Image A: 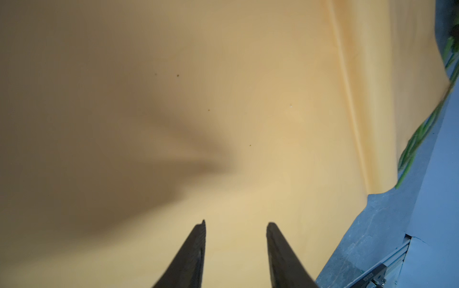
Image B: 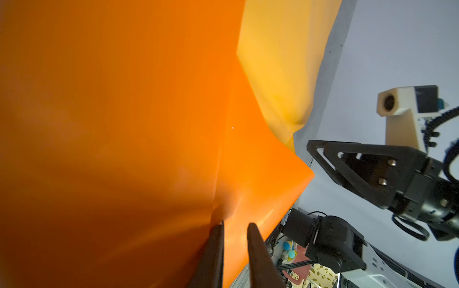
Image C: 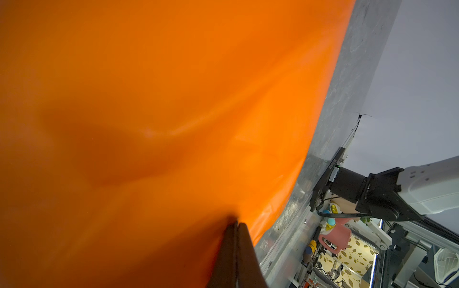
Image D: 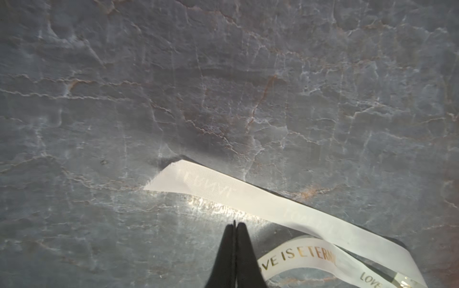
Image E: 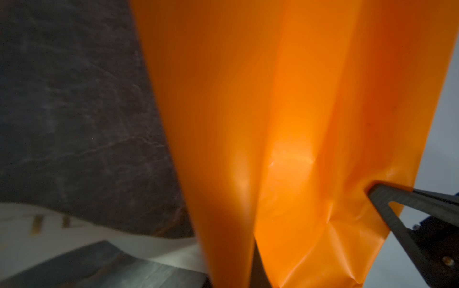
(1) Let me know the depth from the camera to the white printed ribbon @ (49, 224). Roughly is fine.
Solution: ~0.06 m.
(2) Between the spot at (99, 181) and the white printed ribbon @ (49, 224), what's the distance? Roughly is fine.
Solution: ~0.02 m.
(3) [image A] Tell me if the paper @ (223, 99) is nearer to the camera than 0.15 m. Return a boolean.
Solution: True
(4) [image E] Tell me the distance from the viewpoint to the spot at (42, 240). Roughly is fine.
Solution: ~0.06 m.
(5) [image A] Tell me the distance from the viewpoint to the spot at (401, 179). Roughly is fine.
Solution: ~0.36 m.
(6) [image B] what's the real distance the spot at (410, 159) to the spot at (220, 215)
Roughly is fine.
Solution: ~0.19 m.
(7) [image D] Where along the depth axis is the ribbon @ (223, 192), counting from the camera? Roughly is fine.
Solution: ~0.14 m.
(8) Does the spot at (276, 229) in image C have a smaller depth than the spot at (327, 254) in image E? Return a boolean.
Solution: False
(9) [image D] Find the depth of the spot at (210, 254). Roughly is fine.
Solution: ~0.15 m.
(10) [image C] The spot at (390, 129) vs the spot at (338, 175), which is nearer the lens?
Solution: The spot at (338, 175).
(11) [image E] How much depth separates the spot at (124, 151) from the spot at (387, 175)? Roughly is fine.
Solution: ~0.06 m.
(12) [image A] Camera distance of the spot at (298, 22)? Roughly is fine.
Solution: ~0.13 m.
